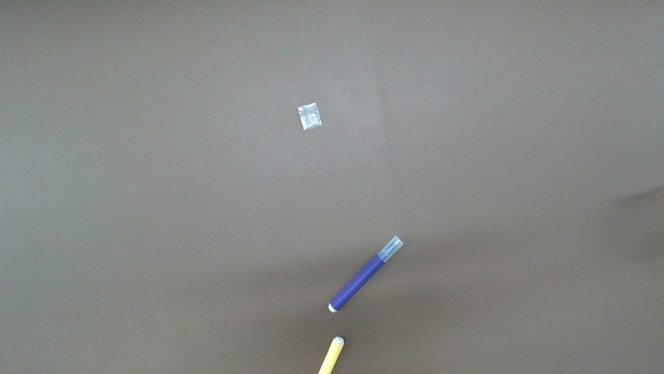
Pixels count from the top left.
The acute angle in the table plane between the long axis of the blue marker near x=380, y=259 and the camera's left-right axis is 45°.
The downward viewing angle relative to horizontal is 87°.
